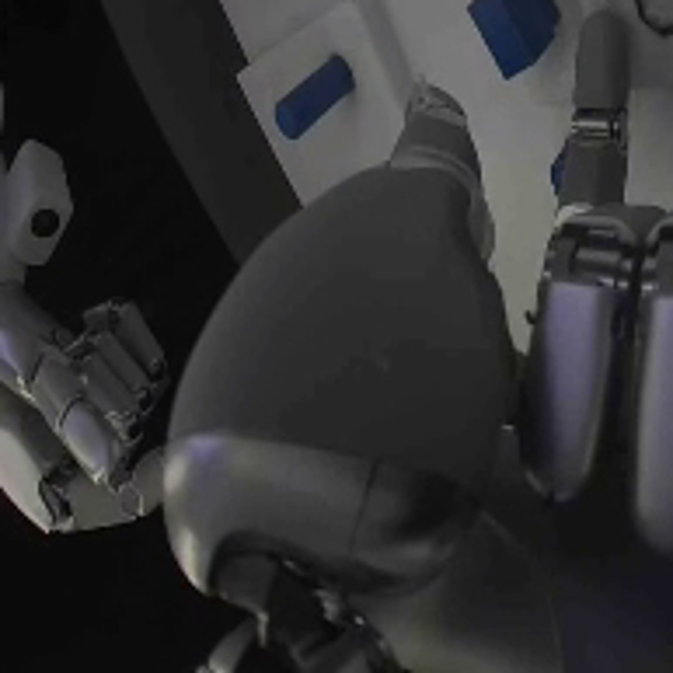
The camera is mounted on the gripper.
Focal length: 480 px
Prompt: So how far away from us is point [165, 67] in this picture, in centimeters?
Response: About 43.0 cm from the camera.

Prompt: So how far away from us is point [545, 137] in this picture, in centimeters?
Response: About 15.1 cm from the camera.

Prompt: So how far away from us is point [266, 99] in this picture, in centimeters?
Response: About 26.6 cm from the camera.

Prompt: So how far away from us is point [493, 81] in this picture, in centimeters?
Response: About 15.3 cm from the camera.

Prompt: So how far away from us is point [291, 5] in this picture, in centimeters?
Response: About 21.7 cm from the camera.

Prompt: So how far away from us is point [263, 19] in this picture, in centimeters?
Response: About 24.3 cm from the camera.

